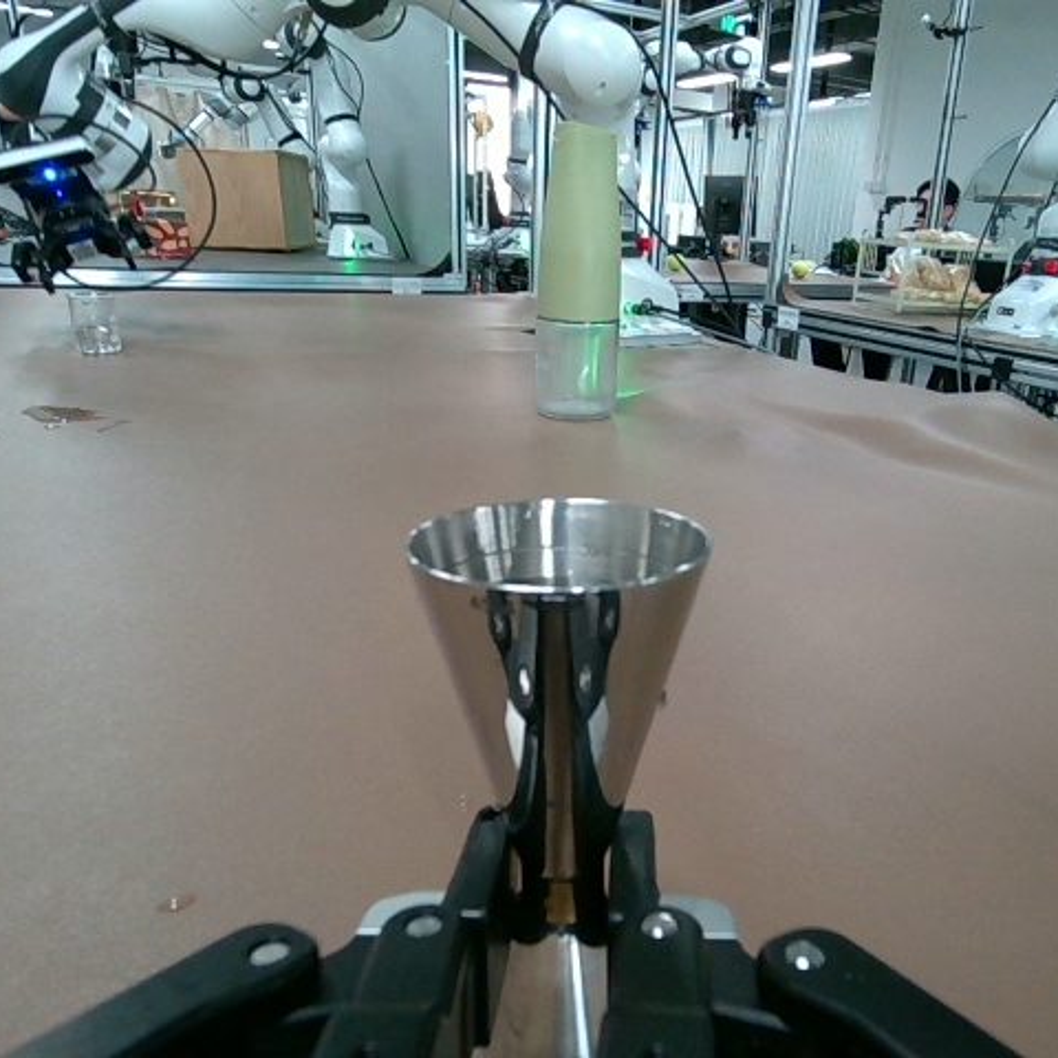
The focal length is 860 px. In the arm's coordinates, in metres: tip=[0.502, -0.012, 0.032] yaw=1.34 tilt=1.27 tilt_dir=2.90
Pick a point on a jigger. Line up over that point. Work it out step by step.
Jigger: pixel (560, 640)
Spot straight below the gripper: (562, 1021)
Gap right in the picture ≈ 0.001 m
Gap up in the picture ≈ -0.021 m (measured parallel to the ground, though from here the point appears above the landing spot)
Picture right, in the arm's axes = (cos(yaw), sin(yaw)) = (cos(1.34), sin(1.34)) = (0.229, 0.973)
Picture up, in the arm's axes = (-sin(yaw), cos(yaw)) = (-0.973, 0.229)
Move = gap right * picture right + gap up * picture up = 0.001 * (0.229, 0.973) + (-0.021) * (-0.973, 0.229) = (0.021, -0.004) m
New position = tip + move = (0.502, -0.012) + (0.021, -0.004) = (0.523, -0.016) m
Length of the move = sqrt(0.021^2 + (-0.004)^2) = 0.021 m
Already lined up (within 0.02 m)? 0.021 >= 0.02, so no
